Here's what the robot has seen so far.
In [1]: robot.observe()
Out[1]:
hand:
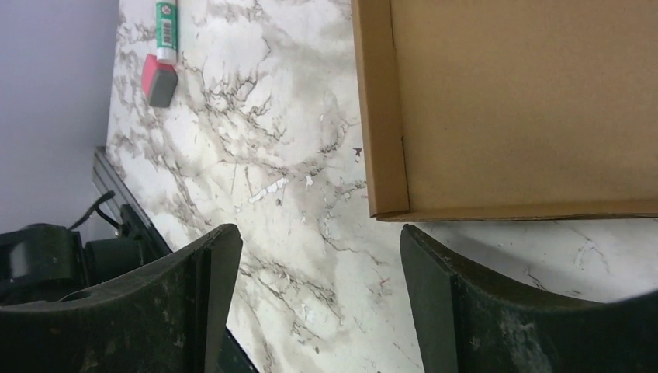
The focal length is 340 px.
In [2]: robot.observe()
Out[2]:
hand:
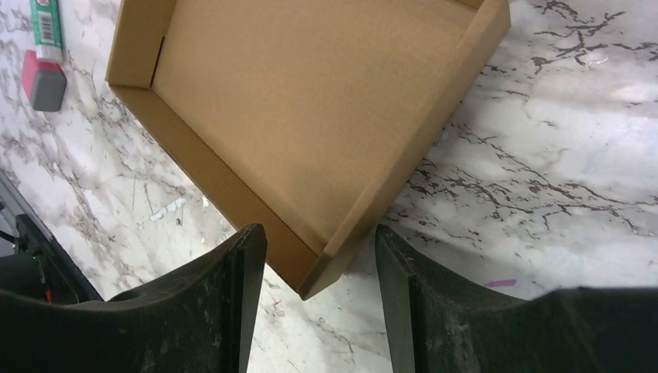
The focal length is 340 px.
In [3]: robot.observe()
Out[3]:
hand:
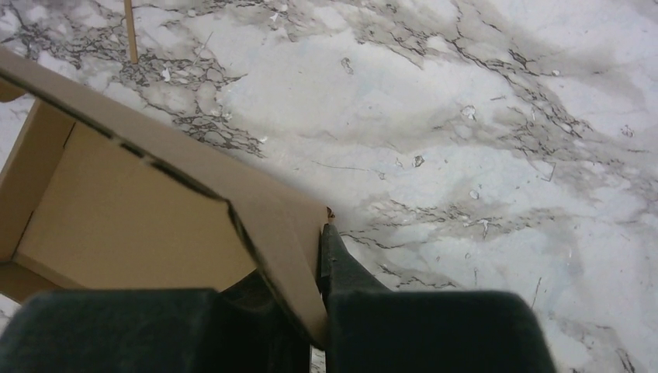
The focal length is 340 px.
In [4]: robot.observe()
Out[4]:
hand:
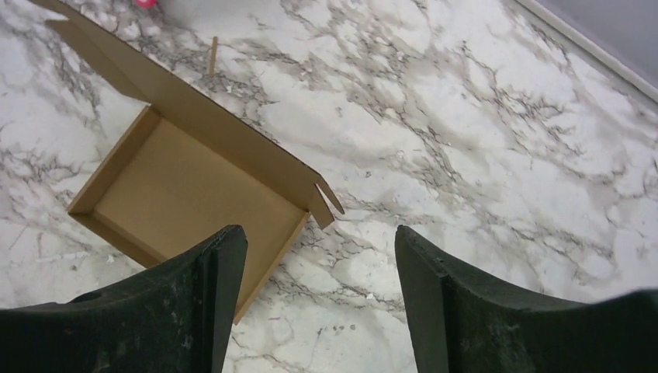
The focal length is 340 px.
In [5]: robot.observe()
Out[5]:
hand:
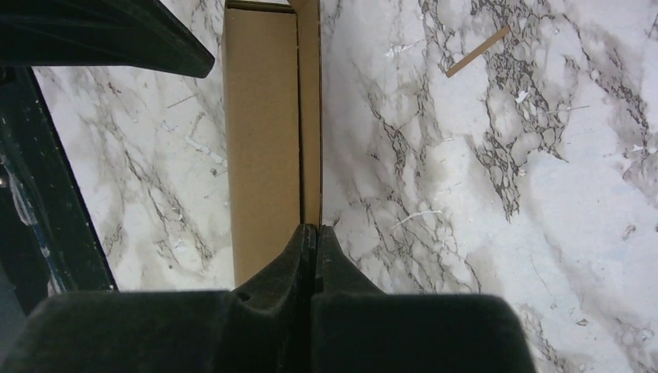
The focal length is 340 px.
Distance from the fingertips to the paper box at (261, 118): 5.6 cm.
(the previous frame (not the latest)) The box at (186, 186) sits 26.3 cm from the gripper's fingertips.
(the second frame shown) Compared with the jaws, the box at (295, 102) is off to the left.
